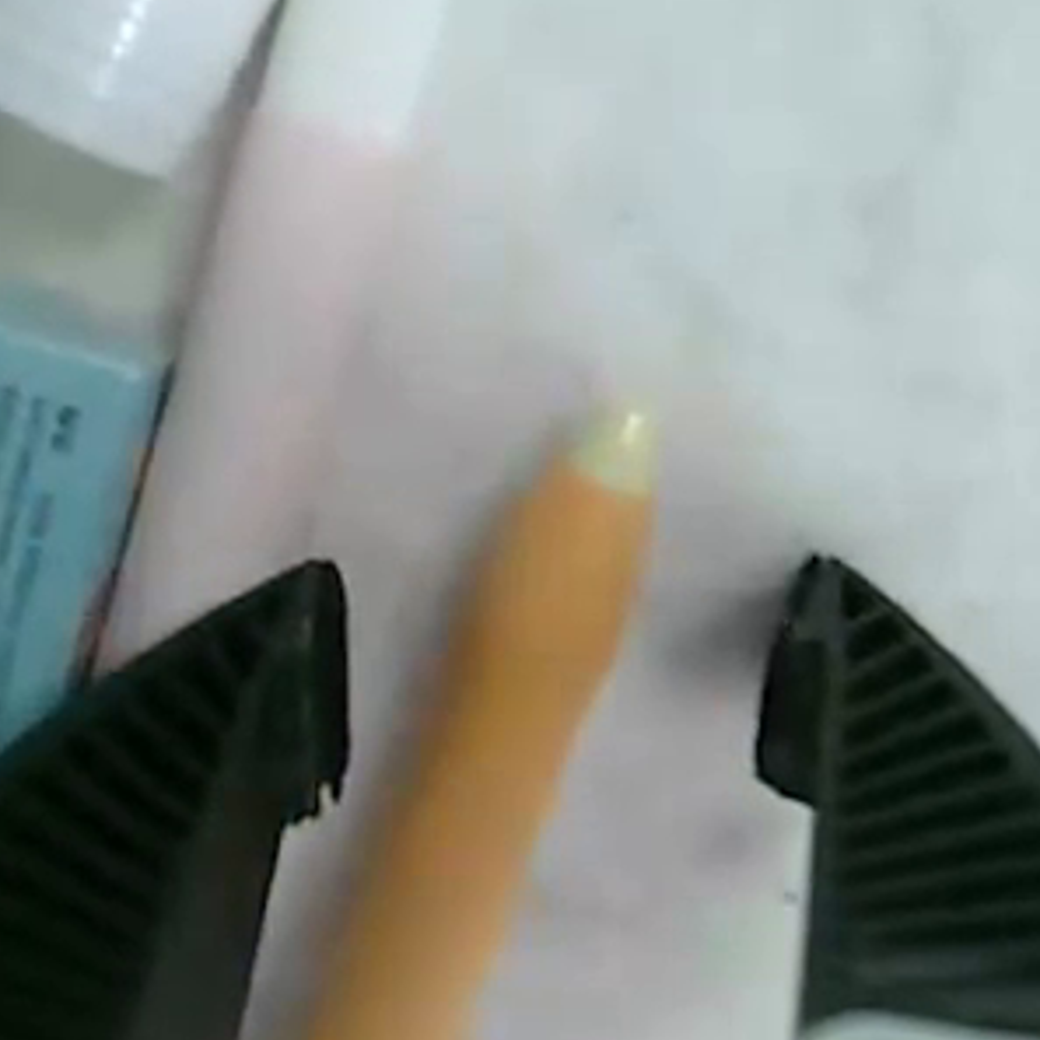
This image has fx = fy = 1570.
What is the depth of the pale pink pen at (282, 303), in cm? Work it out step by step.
Real size ≈ 1.4 cm
Opposite edges: (200, 281), (362, 326)
Apparent size = √((362 − 200)² + (326 − 281)²) = 168 px
Distance = focal length × real size / apparent size = 1570 × 1.4 / 168 = 13.1 cm
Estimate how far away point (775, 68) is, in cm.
13.0
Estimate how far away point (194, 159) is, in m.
0.135
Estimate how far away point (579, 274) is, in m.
0.135
